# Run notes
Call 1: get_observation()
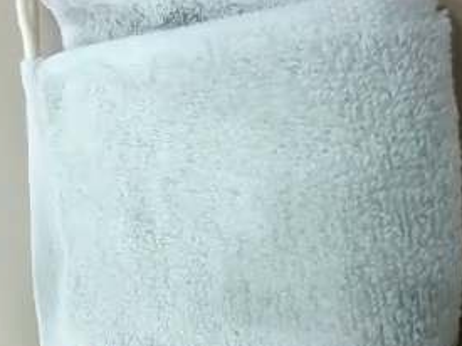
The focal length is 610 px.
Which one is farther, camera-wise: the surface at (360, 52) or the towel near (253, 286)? towel near (253, 286)
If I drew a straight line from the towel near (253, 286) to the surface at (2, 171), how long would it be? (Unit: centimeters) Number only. 20.2
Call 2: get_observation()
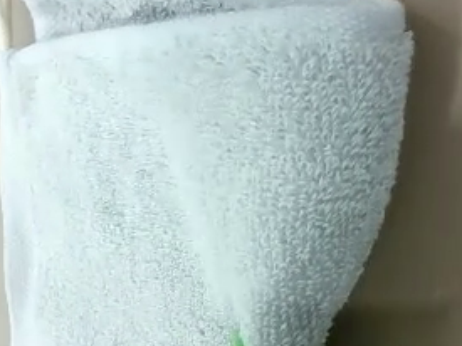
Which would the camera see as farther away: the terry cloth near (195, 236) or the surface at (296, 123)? terry cloth near (195, 236)
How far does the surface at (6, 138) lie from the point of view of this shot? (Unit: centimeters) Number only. 22.2
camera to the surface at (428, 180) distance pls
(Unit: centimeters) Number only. 13.1
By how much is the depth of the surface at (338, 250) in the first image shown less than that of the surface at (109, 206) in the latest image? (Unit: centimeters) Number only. 5.2
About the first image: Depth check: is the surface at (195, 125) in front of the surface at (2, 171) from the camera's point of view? Yes
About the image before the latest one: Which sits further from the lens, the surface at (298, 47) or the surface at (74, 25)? surface at (74, 25)
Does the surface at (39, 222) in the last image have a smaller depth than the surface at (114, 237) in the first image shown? No
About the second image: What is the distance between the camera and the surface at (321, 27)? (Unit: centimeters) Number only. 11.9
